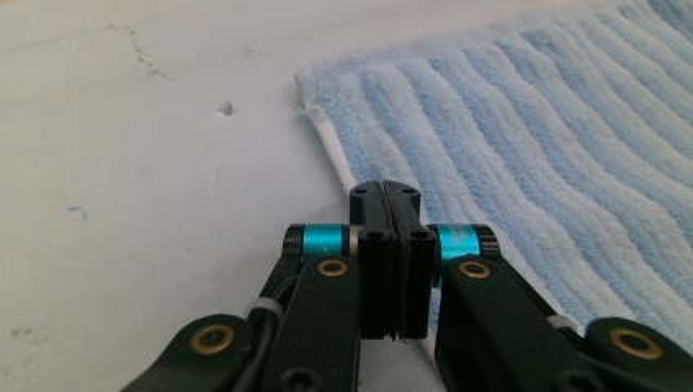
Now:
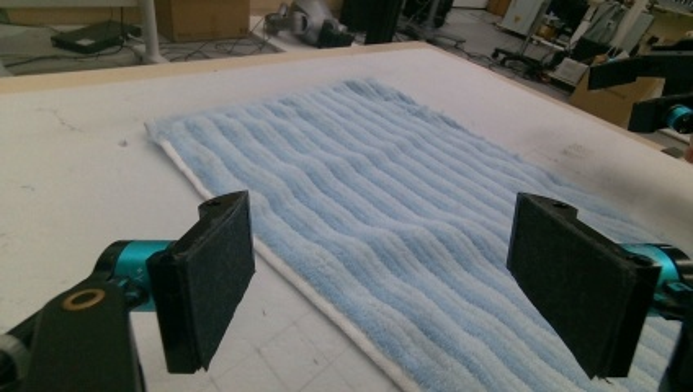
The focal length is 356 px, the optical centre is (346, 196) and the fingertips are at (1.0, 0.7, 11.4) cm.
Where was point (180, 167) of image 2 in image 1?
[347, 187]
